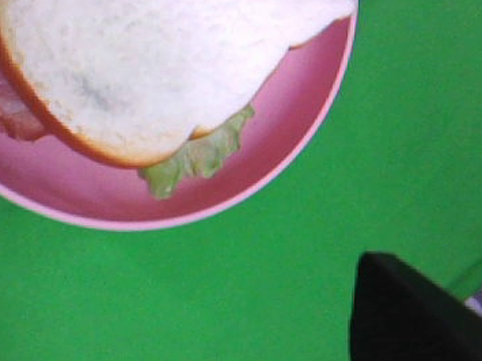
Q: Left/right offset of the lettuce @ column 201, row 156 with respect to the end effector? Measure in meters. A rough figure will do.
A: 0.02 m right.
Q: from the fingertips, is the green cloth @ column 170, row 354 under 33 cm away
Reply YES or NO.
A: YES.
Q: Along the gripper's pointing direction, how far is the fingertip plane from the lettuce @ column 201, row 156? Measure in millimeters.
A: 152 mm.
